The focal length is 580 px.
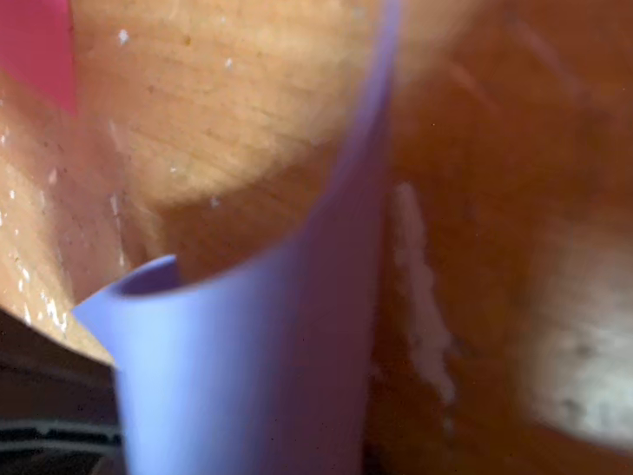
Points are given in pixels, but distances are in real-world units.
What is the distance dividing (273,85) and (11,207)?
0.657ft

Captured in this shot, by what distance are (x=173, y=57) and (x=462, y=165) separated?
69 mm

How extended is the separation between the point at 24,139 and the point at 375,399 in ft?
0.58

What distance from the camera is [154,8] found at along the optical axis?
0.387 ft

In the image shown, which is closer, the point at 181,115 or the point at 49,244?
the point at 181,115

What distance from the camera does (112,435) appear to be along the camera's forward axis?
0.14m

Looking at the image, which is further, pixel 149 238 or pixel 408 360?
pixel 149 238

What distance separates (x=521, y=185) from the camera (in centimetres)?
6.9

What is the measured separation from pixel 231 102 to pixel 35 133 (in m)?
0.13

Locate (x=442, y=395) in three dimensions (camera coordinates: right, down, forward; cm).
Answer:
(1.6, 1.9, 8.6)

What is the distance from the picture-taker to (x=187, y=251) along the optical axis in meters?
0.13

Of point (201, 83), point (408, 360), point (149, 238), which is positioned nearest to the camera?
point (408, 360)

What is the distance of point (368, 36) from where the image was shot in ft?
0.26

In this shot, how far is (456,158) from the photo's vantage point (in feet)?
0.24

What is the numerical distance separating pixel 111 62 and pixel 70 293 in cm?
9.8

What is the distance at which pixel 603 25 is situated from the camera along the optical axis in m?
0.06

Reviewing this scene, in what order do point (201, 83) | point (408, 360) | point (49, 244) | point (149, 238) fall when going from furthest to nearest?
1. point (49, 244)
2. point (149, 238)
3. point (201, 83)
4. point (408, 360)

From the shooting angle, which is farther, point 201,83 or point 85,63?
point 85,63

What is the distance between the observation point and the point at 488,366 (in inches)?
3.12

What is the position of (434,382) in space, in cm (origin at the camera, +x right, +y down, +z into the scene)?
(1.5, 1.8, 8.7)

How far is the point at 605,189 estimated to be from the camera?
6.3 centimetres

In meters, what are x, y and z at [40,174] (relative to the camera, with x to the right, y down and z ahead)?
(-0.104, -0.022, 0.206)

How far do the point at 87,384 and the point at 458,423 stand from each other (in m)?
0.09
